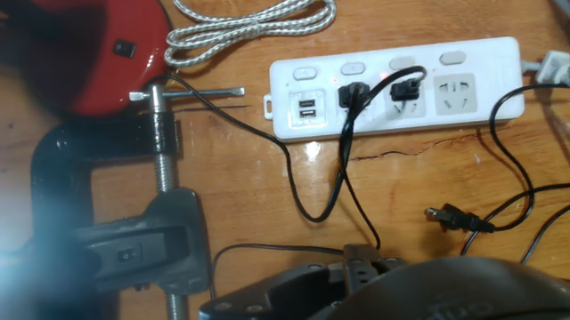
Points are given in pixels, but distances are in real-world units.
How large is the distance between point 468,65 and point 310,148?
153 millimetres

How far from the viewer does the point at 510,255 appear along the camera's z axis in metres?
0.37

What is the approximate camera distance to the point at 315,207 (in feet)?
1.24

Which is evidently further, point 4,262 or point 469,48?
point 4,262

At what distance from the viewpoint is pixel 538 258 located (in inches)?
14.37

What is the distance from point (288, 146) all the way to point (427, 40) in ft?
0.54

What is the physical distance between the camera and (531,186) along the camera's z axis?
1.194 ft

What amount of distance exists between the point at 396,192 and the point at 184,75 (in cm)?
23.0

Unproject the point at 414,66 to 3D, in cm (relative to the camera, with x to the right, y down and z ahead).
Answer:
(10.2, -7.9, 33.2)

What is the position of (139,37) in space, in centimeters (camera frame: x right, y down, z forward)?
(-13.8, -11.3, 36.8)

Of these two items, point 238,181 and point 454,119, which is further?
point 238,181

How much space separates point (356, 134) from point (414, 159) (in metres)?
0.06

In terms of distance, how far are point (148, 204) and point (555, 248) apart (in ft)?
1.24

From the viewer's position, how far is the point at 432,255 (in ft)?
1.21

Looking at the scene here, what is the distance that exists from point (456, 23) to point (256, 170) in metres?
0.23

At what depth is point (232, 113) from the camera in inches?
15.17

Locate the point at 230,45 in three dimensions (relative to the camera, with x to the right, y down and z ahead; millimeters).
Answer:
(-58, -112, 388)

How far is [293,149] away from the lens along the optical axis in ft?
1.25

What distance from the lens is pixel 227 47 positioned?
388 mm

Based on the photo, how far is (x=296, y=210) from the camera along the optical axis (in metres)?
0.38

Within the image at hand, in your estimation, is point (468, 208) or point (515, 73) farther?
point (468, 208)
